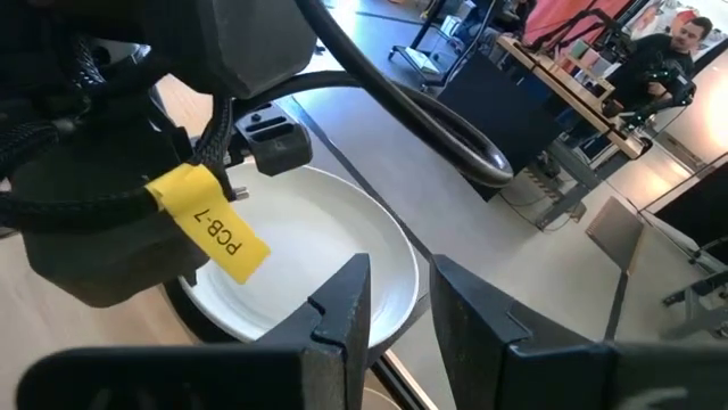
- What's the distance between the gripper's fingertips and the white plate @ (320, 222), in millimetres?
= 276
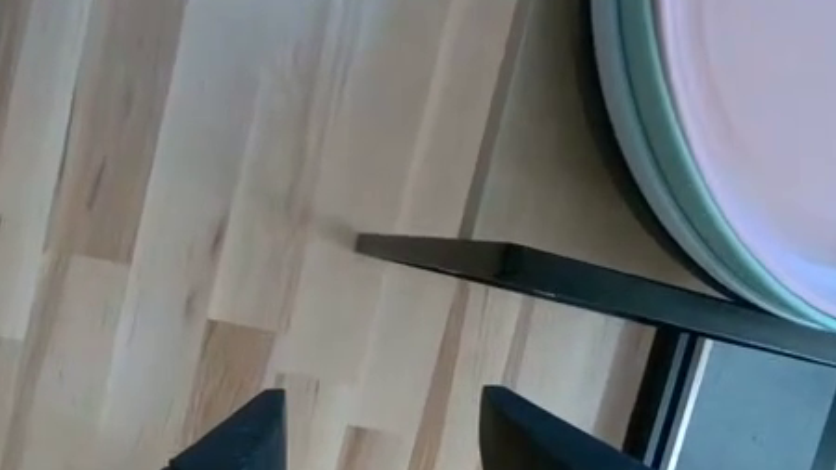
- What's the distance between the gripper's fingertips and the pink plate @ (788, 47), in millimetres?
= 156
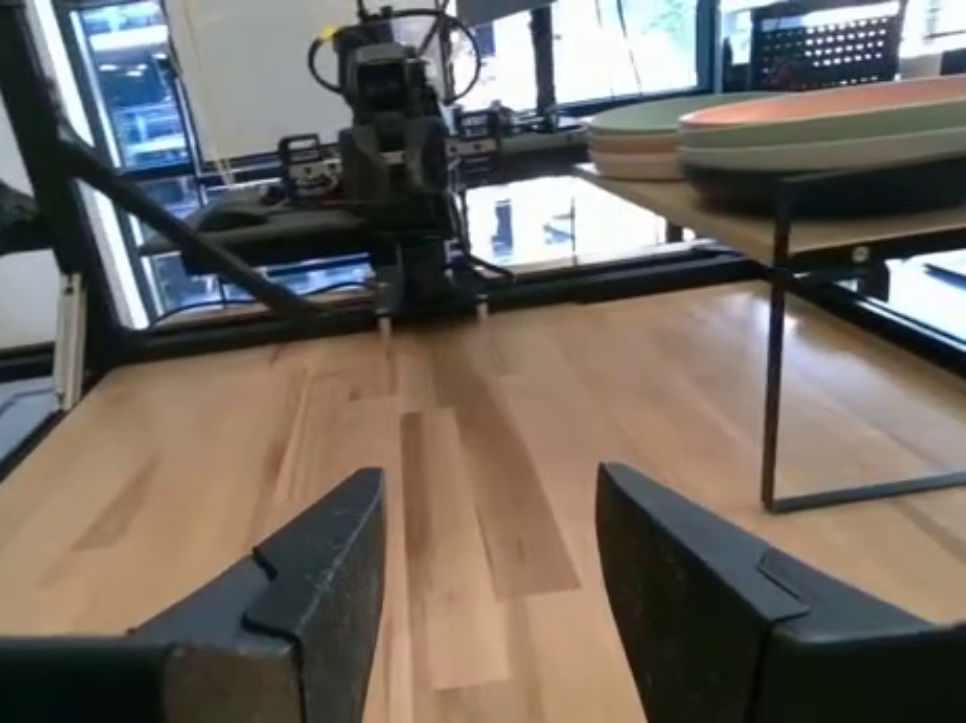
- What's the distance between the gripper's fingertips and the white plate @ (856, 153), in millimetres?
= 318
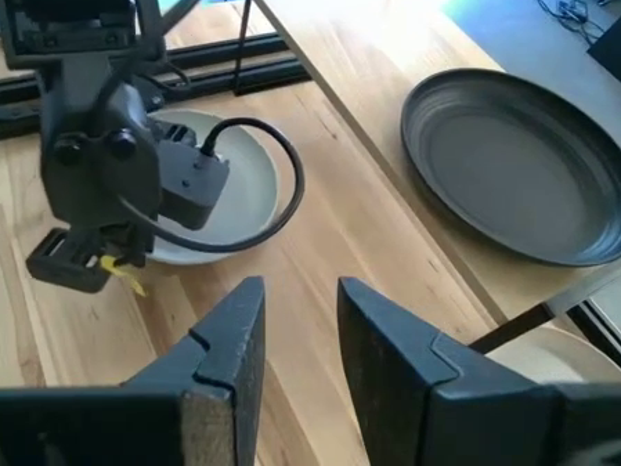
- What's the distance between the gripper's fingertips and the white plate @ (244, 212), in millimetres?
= 380
